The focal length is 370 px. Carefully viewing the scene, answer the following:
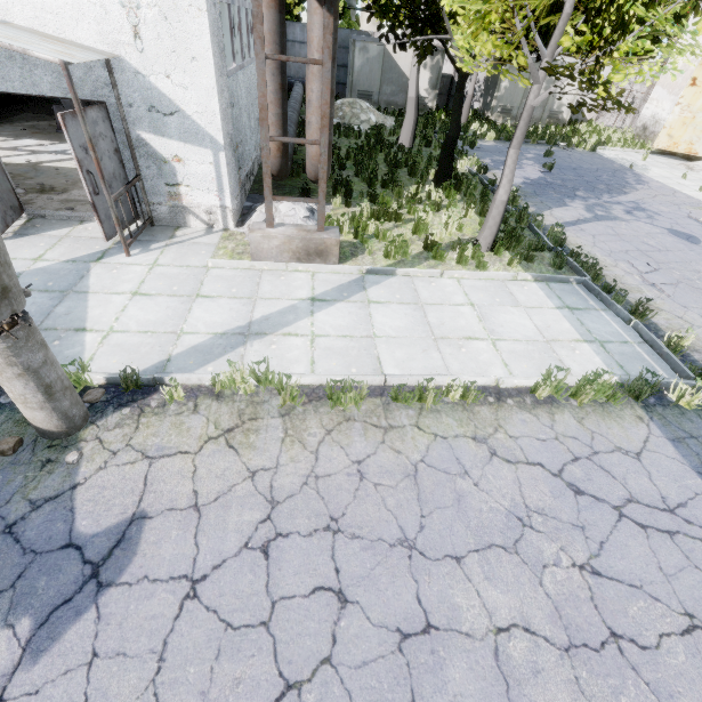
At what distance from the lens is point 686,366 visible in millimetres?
6058

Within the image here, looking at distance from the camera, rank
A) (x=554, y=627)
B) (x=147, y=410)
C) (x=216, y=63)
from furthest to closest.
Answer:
(x=216, y=63), (x=147, y=410), (x=554, y=627)

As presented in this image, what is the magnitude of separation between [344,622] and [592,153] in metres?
24.2

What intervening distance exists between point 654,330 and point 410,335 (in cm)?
479

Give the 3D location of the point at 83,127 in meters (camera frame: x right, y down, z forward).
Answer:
(-4.11, -3.44, 5.63)

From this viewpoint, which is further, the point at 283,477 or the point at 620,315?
the point at 620,315

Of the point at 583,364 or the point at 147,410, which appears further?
the point at 583,364

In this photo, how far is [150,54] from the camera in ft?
20.6

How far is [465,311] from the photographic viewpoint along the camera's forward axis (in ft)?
22.1

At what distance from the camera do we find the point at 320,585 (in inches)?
128

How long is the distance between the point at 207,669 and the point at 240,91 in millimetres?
10680

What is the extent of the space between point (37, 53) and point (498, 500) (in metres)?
8.30

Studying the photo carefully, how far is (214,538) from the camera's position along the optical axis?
136 inches

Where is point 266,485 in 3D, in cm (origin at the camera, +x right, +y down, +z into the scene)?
(-89, 142, 389)

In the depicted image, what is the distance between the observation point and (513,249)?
883 centimetres

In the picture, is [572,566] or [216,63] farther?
[216,63]

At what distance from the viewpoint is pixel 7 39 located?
5.04 meters

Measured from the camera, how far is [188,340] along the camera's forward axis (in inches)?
215

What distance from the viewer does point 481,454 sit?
174 inches

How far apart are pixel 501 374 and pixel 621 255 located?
6.70 metres

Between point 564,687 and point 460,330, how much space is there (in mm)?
4533

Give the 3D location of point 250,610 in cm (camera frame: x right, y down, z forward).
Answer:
(-84, 215, 307)

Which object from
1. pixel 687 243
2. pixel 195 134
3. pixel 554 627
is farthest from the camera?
pixel 687 243
